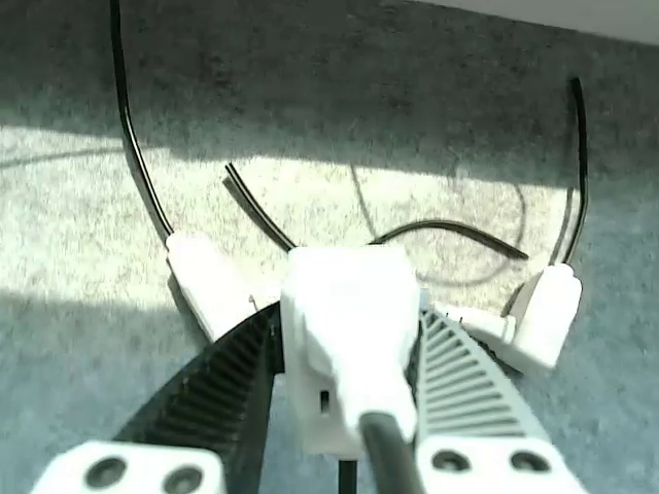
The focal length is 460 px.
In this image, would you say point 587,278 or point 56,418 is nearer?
point 56,418

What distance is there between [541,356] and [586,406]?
0.184ft

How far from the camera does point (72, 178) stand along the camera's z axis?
0.22 meters

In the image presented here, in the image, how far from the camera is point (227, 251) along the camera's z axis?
0.23m

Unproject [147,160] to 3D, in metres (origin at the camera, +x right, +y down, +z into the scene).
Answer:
(-0.091, -0.043, 0.233)

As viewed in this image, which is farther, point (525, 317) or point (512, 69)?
point (512, 69)

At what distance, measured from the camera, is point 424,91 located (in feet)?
0.90

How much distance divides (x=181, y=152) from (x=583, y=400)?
9.59 inches

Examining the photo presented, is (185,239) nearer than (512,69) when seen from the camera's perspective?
Yes

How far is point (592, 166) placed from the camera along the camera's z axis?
28.2 cm

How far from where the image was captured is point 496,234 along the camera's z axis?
0.852ft

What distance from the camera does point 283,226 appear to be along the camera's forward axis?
23.7 cm

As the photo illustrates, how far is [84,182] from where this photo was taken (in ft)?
0.74

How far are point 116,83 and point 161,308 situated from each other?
0.386 ft

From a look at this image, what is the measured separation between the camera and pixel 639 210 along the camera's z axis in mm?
281

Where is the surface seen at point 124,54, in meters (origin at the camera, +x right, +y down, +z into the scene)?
(-0.108, -0.101, 0.243)

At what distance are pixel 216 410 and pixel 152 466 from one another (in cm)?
1.9
